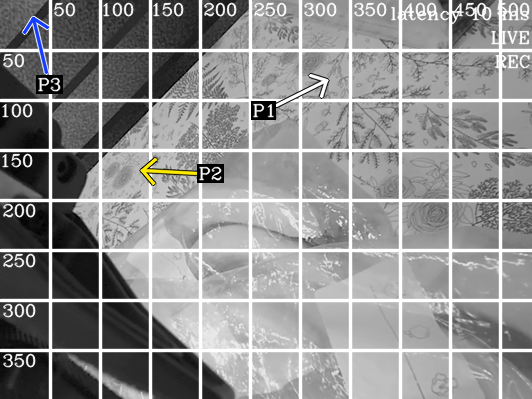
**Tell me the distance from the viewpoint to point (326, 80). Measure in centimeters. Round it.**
51 centimeters

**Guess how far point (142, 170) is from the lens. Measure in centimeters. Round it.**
61 centimeters

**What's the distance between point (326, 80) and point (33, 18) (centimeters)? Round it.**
43 centimeters

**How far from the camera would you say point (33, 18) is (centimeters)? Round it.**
62 centimeters

